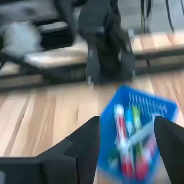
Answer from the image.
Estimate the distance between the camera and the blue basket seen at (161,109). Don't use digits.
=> twenty-nine centimetres
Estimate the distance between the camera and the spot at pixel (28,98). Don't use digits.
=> forty-four centimetres
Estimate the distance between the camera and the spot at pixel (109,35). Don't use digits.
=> thirty-two centimetres
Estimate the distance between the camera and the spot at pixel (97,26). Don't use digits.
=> thirty centimetres
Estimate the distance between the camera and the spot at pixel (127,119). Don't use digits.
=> thirty centimetres
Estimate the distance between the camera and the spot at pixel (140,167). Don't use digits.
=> twenty-four centimetres
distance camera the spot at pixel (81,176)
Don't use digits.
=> six centimetres
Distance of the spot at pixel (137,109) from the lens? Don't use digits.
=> thirty-two centimetres
